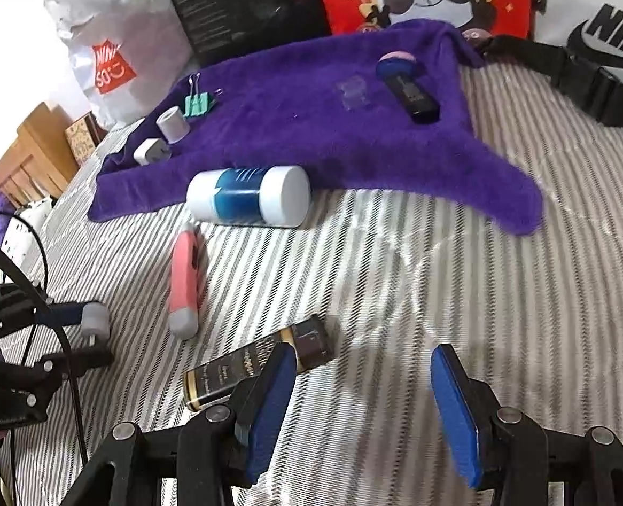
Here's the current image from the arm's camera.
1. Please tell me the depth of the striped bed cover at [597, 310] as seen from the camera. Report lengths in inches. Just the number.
4.3
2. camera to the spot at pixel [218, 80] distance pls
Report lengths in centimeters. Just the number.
36.9
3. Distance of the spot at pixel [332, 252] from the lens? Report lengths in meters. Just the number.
0.179
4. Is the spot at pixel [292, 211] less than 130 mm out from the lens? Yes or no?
No.
